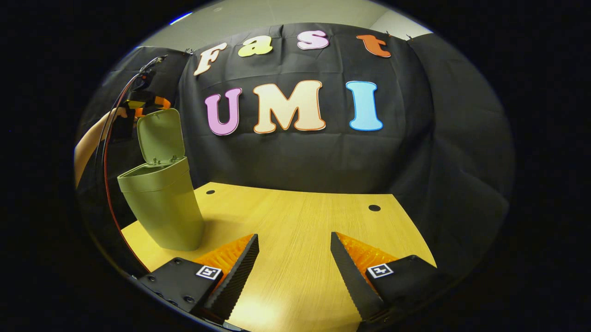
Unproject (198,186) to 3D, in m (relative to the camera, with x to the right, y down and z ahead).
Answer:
(-0.654, 0.047, 0.922)

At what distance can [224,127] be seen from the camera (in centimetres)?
73.8

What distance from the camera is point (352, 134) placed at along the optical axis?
23.47 inches

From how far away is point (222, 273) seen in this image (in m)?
0.070

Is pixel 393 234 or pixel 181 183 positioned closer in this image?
pixel 181 183

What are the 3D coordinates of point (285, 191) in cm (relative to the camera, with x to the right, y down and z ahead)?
(-3.2, 5.8, 71.2)

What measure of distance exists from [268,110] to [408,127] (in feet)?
2.232

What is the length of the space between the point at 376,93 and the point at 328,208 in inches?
24.45

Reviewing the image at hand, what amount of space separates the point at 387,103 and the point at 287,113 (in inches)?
18.69

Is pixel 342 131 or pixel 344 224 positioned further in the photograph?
pixel 342 131

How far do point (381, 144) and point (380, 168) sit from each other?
12.2 centimetres

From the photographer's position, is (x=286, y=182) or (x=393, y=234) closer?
(x=393, y=234)

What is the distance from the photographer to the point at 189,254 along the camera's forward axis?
298 mm

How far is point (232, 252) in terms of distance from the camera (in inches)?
4.06

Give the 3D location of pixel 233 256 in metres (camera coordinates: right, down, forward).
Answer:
(-0.045, 0.067, 0.097)

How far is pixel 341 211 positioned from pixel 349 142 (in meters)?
0.337

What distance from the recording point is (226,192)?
0.702 meters

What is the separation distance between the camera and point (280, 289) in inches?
9.27

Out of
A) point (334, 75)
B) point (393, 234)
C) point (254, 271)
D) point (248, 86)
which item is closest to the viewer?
point (254, 271)

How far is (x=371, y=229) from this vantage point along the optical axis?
41.1 cm

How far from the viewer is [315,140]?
0.646 m

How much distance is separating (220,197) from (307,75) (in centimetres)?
77.9

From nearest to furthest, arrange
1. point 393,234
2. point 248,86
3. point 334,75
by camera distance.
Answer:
point 393,234
point 334,75
point 248,86
